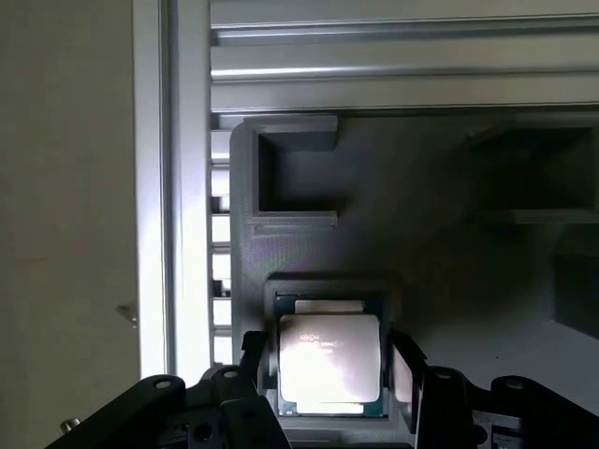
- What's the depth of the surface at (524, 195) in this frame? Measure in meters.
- Looks like 0.161 meters.
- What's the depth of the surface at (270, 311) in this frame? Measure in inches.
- Close to 6.3 inches.
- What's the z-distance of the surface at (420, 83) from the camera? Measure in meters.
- The depth is 0.169 meters.
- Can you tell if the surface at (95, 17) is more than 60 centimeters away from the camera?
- Yes.
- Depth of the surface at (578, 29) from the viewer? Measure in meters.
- The surface at (578, 29) sits about 0.166 meters away.
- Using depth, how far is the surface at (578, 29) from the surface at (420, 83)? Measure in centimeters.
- The distance is about 7.5 centimeters.
